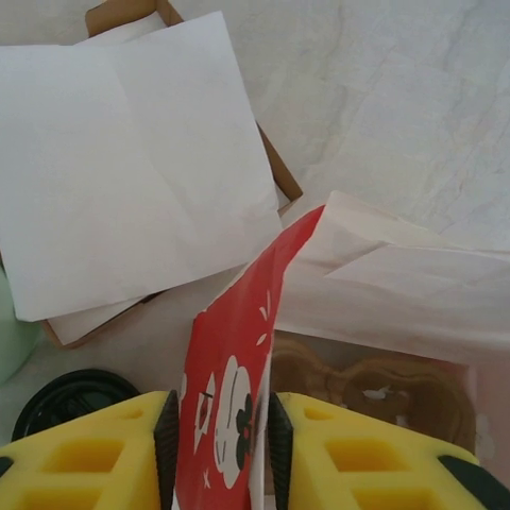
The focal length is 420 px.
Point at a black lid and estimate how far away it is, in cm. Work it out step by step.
Position in the image: (82, 392)
Edges: (19, 415), (121, 377)
Size in pixels = √((121 − 19)² + (415 − 377)²) = 109 px
Real size ≈ 6.9 cm
Distance from the camera = focal length × real size / size in pixels = 420 × 6.9 / 109 = 26.6 cm
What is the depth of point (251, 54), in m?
0.399
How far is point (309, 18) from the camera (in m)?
0.420
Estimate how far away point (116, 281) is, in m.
0.292
